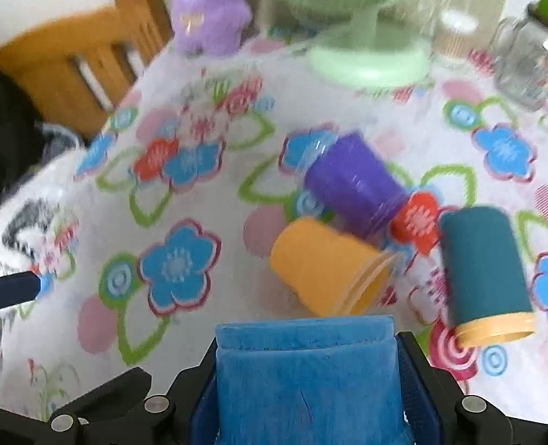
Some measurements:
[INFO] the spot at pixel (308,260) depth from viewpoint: 22.6 centimetres
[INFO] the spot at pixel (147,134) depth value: 41.1 centimetres
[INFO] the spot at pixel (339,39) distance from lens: 41.0 centimetres
